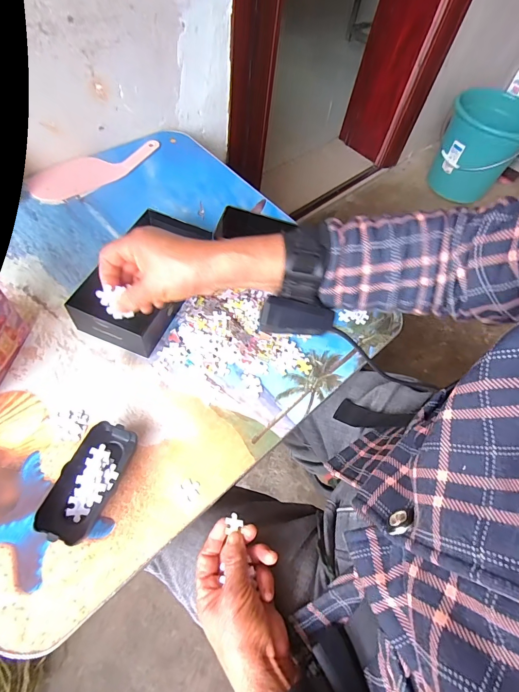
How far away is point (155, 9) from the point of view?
0.546 meters

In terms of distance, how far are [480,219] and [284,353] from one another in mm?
256

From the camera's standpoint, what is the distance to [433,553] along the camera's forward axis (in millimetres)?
218

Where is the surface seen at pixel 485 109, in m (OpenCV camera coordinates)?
(0.846, -0.886, 1.358)

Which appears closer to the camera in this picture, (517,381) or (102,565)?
(517,381)

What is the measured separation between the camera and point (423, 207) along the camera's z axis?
1.467 meters

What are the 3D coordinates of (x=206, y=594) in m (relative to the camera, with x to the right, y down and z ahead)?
(-0.051, 0.240, 0.350)

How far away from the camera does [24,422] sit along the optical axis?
1.280 ft

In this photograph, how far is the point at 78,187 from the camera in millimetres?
580

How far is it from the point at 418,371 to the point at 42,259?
3.264 feet

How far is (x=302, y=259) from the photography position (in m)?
0.322

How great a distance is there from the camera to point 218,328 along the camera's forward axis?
462 mm

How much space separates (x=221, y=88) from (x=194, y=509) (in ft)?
2.492

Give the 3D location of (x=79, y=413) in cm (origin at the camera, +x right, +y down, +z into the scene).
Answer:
(-19.9, 7.5, 40.2)

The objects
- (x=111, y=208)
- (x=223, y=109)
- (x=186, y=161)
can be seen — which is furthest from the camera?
(x=223, y=109)

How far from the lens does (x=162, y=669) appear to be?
675mm

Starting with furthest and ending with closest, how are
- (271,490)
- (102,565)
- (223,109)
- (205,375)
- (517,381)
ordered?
(271,490), (223,109), (205,375), (102,565), (517,381)

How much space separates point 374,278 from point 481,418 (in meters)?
0.151

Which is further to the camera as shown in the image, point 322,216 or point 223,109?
point 322,216

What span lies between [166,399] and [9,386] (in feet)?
0.567

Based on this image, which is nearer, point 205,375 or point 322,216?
point 205,375

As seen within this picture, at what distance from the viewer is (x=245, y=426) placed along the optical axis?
0.423 metres

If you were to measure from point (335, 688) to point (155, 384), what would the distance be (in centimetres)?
33.1
